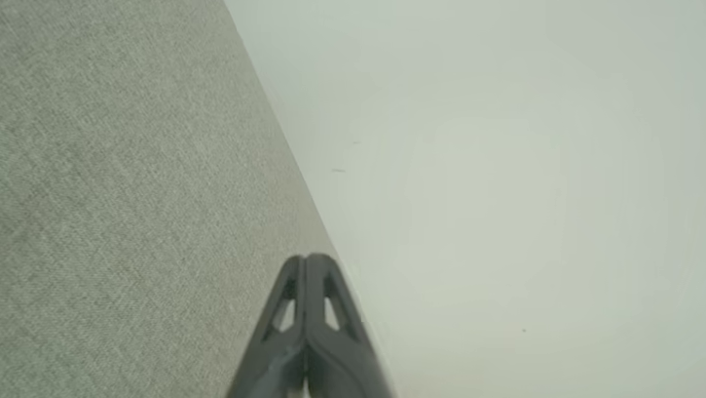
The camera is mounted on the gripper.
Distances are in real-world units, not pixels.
Q: Quick check: how far is the spot at pixel 481,342 from the spot at pixel 133,289?
A: 72.6 cm.
Q: Quick check: how far is the spot at pixel 607,106 from the spot at pixel 454,267?
A: 29.3 cm.
Q: Quick check: how far is the spot at pixel 123,363 from the spot at pixel 493,73?
A: 54.2 cm.
